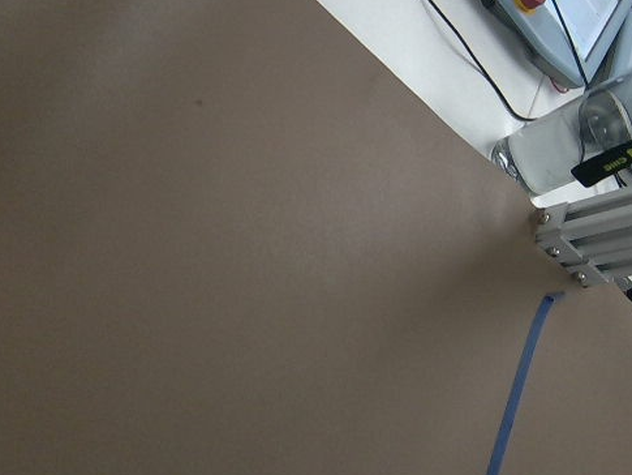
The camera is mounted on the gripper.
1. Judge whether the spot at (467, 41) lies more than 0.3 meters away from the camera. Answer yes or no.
yes
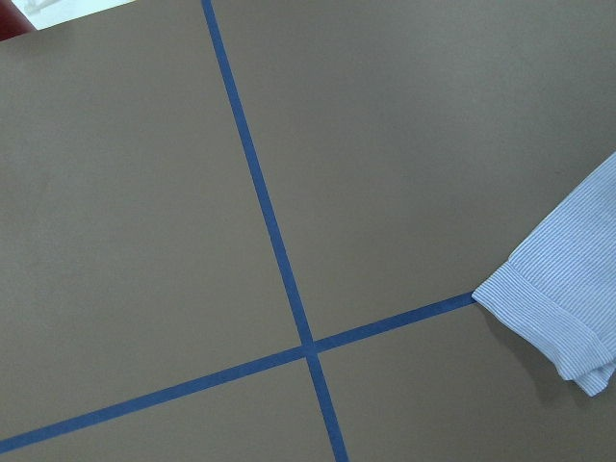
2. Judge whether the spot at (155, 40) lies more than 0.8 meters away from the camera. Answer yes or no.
no
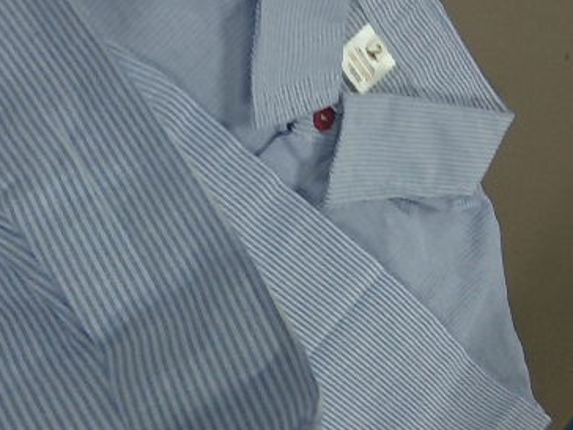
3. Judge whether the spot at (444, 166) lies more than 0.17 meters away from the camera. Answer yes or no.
yes
